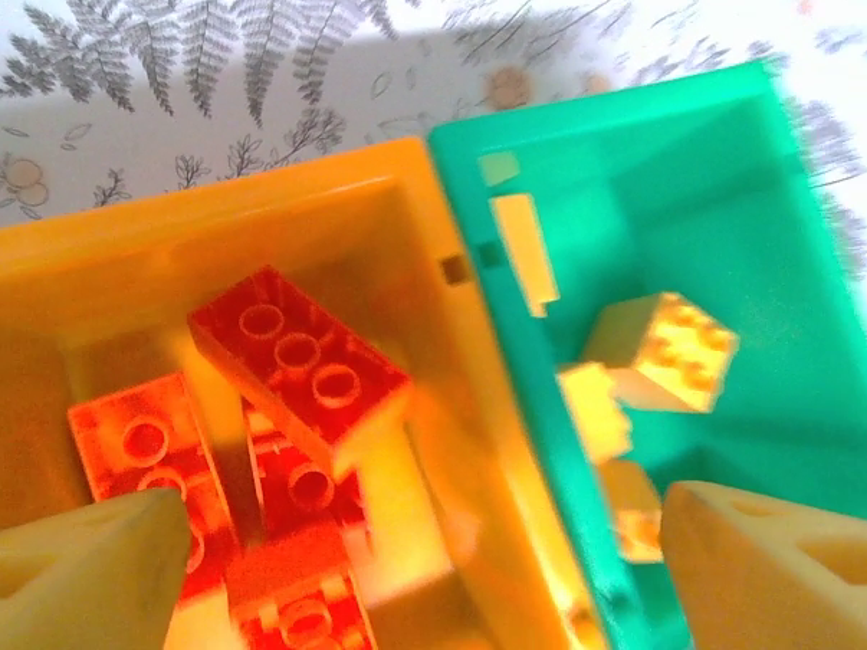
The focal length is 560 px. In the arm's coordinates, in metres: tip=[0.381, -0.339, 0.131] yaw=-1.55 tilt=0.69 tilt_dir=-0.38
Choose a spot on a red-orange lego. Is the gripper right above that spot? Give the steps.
Red-orange lego: at (329, 391)
Where the gripper would land: (354, 471)
Offset right in the picture ≈ -0.008 m
Offset up in the picture ≈ 0.022 m
Picture right, in the arm's axes = (cos(yaw), sin(yaw)) = (cos(-1.55), sin(-1.55)) = (0.021, -1.000)
Picture up, in the arm's axes = (-sin(yaw), cos(yaw)) = (1.000, 0.021)
Move = offset right * picture right + offset up * picture up = -0.008 * (0.021, -1.000) + 0.022 * (1.000, 0.021) = (0.022, 0.008) m
New position = tip + move = (0.381, -0.339) + (0.022, 0.008) = (0.403, -0.331) m
Length of the move = sqrt(0.022^2 + 0.008^2) = 0.023 m
Lined up (within 0.02 m)? 0.023 >= 0.02, so no
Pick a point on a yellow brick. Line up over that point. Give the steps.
Yellow brick: at (664, 351)
Where the gripper would land: (354, 471)
Offset right in the picture ≈ 0.108 m
Offset up in the picture ≈ 0.035 m
Picture right, in the arm's axes = (cos(yaw), sin(yaw)) = (cos(-1.55), sin(-1.55)) = (0.021, -1.000)
Picture up, in the arm's axes = (-sin(yaw), cos(yaw)) = (1.000, 0.021)
Move = offset right * picture right + offset up * picture up = 0.108 * (0.021, -1.000) + 0.035 * (1.000, 0.021) = (0.037, -0.107) m
New position = tip + move = (0.381, -0.339) + (0.037, -0.107) = (0.418, -0.446) m
Length of the move = sqrt(0.037^2 + (-0.107)^2) = 0.113 m
Lined up to begin with (within 0.02 m)? 0.113 >= 0.02, so no
